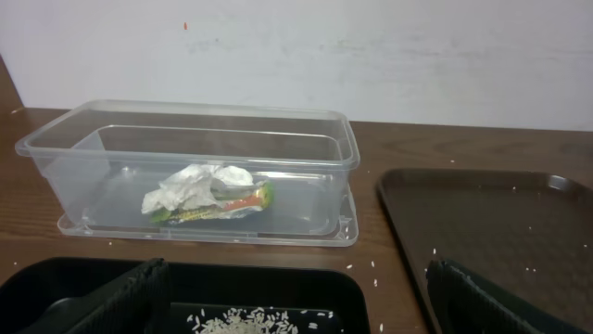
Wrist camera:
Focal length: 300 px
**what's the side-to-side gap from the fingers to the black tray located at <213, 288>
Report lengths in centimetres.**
left 7.1 cm

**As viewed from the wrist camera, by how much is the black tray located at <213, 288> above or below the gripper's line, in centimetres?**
down 13.0 cm

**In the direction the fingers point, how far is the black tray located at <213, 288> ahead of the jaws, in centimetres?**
11.1 cm

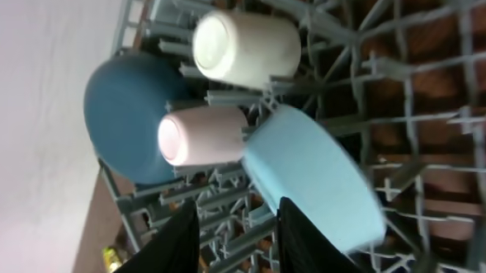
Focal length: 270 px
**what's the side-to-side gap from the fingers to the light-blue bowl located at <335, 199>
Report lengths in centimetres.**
right 5.9 cm

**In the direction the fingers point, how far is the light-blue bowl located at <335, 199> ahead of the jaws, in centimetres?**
5.0 cm

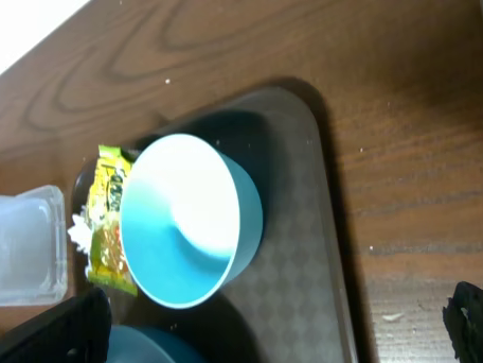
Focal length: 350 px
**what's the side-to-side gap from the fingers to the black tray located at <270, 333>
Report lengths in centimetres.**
left 0.3 cm

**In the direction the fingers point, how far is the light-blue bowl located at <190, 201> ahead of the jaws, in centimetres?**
19.0 cm

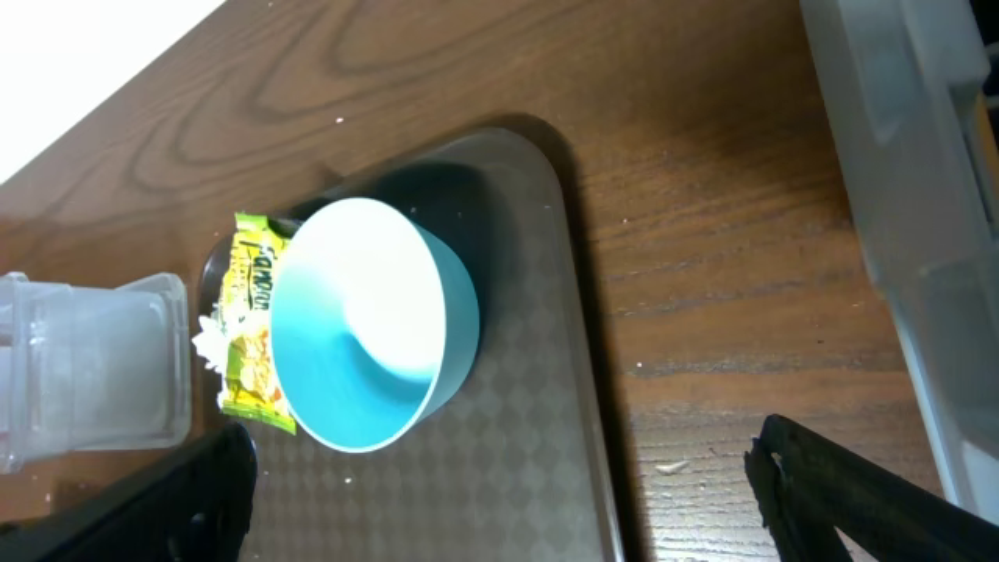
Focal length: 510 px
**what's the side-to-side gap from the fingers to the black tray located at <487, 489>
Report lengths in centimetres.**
left 0.4 cm

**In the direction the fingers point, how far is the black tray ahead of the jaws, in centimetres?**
11.1 cm

